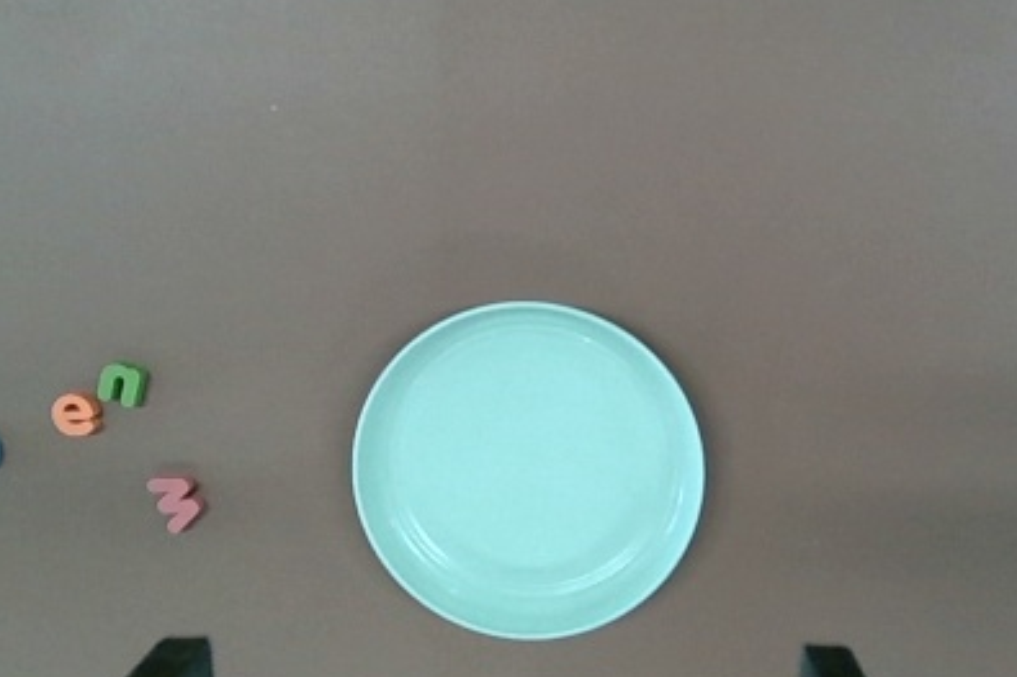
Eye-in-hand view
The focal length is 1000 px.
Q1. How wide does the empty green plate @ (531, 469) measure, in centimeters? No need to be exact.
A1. About 20 centimeters.

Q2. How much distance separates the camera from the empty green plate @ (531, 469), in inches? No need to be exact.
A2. About 23 inches.

